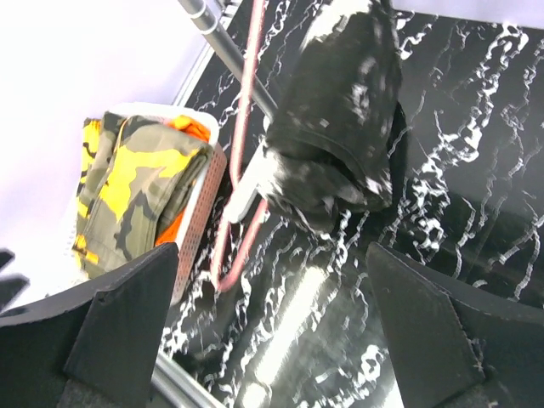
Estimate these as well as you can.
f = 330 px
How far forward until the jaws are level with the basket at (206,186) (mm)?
roughly 296 millimeters
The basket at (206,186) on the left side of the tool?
yes
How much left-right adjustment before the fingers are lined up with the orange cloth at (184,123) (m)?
left: 0.140 meters
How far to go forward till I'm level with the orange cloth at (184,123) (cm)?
roughly 35.6 centimeters
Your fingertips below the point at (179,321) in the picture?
no
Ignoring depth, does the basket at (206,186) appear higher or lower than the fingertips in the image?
higher
